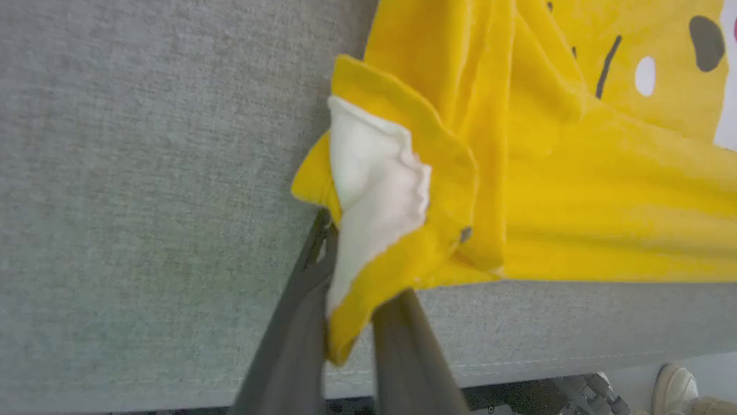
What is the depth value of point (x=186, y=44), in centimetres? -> 8.7 centimetres.
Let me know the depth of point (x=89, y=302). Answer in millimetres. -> 88 millimetres.
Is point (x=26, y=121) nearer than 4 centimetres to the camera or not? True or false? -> False.
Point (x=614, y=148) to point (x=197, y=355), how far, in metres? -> 0.174 metres.
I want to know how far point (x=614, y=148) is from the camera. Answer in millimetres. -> 149 millimetres.
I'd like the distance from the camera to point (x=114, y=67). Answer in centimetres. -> 8.1 centimetres.
